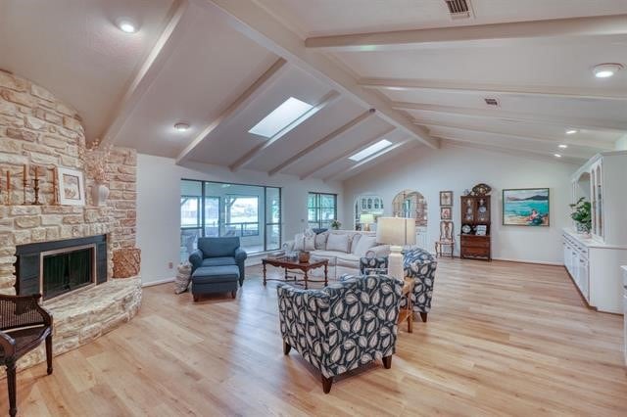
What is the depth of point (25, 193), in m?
3.257
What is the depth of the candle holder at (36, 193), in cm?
333.8
